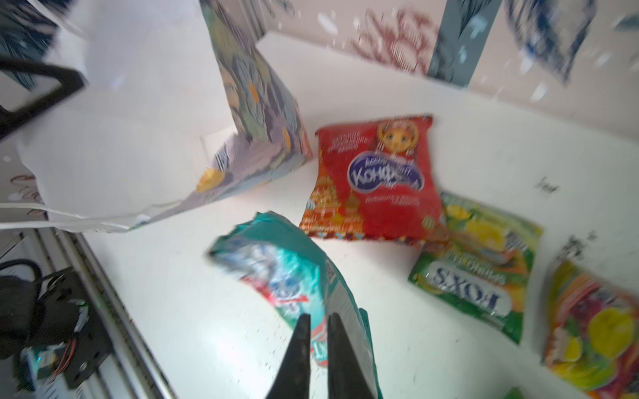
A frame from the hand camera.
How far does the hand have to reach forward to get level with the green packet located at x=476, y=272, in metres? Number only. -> 0.160
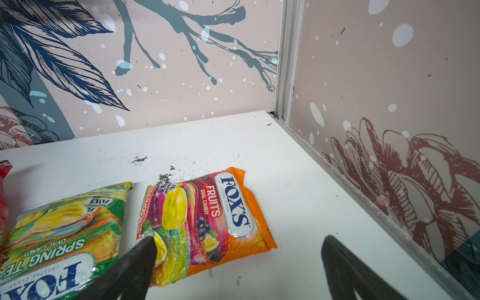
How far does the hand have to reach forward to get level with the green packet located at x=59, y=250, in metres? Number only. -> 0.048
